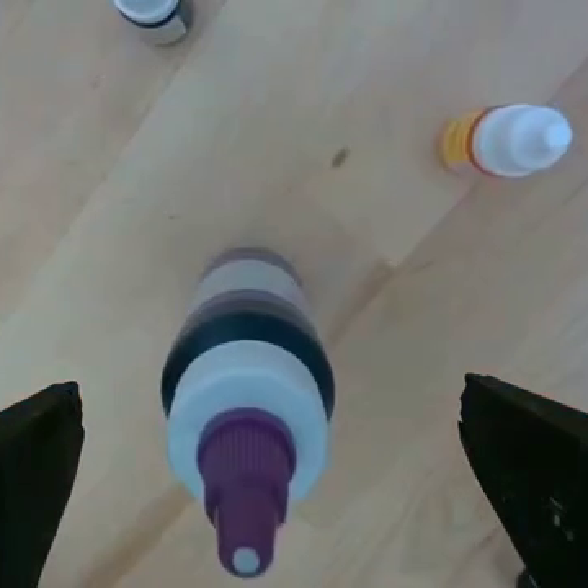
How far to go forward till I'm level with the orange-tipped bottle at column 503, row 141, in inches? Roughly 1.3 inches.
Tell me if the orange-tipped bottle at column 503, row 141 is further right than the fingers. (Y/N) Y.
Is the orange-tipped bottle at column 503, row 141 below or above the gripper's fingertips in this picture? Above.
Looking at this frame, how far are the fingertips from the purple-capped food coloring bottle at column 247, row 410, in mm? About 32 millimeters.
